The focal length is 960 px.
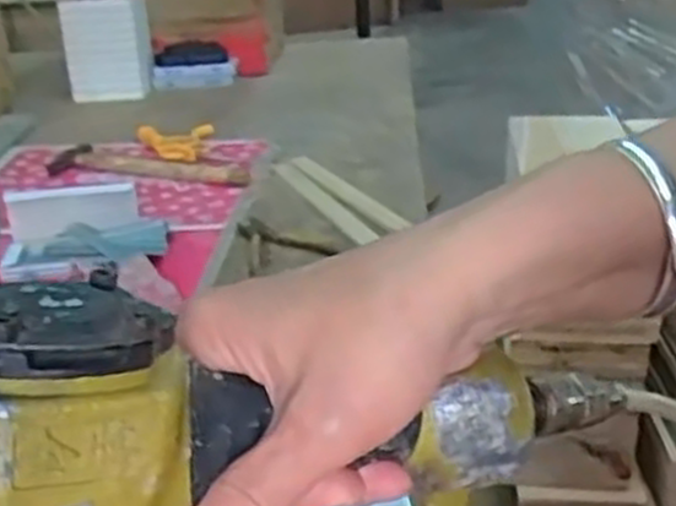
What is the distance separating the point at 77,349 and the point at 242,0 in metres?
1.319

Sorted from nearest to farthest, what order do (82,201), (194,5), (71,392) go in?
(71,392), (82,201), (194,5)

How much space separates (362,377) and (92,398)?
0.078 metres

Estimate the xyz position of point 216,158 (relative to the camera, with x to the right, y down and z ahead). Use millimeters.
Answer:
(-144, -111, 1130)

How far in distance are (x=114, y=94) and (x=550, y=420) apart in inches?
46.87

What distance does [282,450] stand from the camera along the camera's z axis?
10.81 inches

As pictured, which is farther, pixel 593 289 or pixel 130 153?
pixel 130 153

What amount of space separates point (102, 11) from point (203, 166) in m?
0.437

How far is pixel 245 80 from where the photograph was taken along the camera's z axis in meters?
1.491

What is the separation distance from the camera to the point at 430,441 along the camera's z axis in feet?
1.070

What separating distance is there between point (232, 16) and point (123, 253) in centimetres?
71.7

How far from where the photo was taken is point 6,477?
23.8 centimetres

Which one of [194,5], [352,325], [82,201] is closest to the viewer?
[352,325]

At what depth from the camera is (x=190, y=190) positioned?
1.060 metres

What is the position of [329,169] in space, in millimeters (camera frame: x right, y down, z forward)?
(-10, -94, 1085)

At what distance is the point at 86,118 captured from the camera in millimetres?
1438

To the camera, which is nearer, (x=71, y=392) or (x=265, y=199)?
(x=71, y=392)

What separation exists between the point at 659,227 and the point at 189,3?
125.6 centimetres

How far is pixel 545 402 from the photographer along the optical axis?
36.1 cm

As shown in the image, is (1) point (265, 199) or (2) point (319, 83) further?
(2) point (319, 83)

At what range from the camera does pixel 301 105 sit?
1.405m

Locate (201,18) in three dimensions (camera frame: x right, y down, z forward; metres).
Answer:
(-0.210, -0.361, 1.479)

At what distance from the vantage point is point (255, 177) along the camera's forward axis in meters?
1.073
